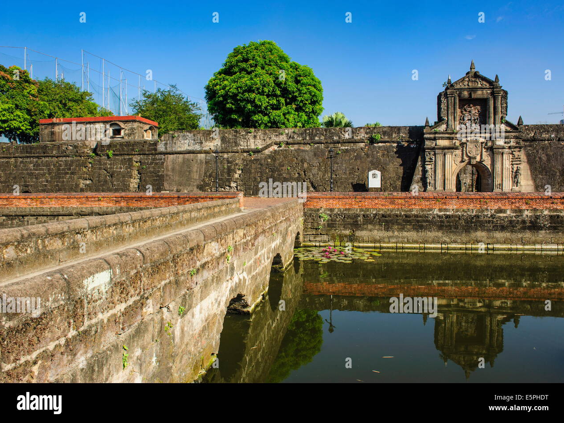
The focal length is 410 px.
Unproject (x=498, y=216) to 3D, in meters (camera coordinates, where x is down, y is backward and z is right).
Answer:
(0.17, -12.94, 6.77)

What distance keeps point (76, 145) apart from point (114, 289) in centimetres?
2043

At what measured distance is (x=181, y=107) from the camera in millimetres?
40140

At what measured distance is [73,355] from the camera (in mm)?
2459

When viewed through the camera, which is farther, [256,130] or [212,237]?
[256,130]

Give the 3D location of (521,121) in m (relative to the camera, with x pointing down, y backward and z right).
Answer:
(-3.82, -17.55, 10.16)

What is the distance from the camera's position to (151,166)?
20541 millimetres

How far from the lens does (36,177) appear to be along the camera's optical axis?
2091 cm

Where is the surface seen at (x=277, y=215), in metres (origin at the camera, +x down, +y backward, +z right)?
(0.09, -8.88, -0.10)

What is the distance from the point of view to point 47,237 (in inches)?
145

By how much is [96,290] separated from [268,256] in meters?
5.59

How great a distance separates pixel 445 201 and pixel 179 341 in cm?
1129

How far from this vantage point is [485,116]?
17.3m

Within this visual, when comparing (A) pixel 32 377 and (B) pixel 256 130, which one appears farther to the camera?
(B) pixel 256 130

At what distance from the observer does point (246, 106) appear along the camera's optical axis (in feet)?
81.8

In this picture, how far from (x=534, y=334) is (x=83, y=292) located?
22.9 ft

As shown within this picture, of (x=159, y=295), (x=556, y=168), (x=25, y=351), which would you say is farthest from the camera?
(x=556, y=168)

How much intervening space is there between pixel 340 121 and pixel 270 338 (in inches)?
748

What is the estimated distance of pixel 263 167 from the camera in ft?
64.3

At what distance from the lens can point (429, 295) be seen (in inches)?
342

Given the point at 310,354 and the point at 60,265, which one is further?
the point at 310,354

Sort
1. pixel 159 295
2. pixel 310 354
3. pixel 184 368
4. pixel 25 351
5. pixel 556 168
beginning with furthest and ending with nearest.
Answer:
1. pixel 556 168
2. pixel 310 354
3. pixel 184 368
4. pixel 159 295
5. pixel 25 351

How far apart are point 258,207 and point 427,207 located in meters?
5.87
